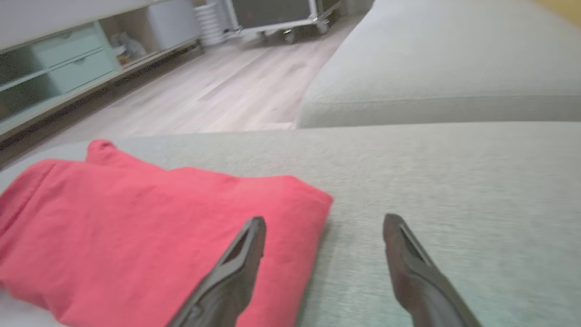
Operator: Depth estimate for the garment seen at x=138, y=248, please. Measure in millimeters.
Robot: 153 mm
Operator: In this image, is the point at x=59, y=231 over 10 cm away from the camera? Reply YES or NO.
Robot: YES
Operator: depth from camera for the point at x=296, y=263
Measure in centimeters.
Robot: 14.1 cm
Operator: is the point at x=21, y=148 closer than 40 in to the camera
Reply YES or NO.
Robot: NO
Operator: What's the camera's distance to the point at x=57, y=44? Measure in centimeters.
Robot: 182.1 cm
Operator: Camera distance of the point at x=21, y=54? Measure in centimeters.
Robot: 176.7 cm
